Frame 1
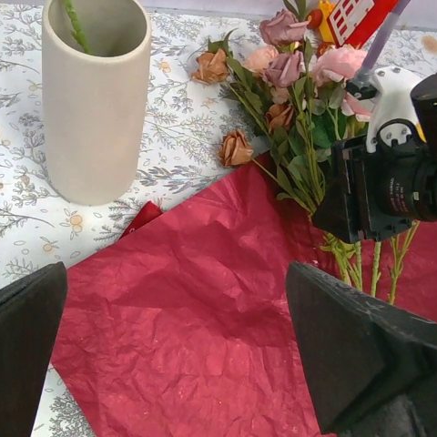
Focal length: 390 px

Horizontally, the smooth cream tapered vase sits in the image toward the left.
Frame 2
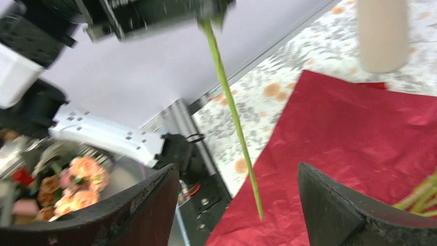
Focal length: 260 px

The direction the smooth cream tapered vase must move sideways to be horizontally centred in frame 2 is left.
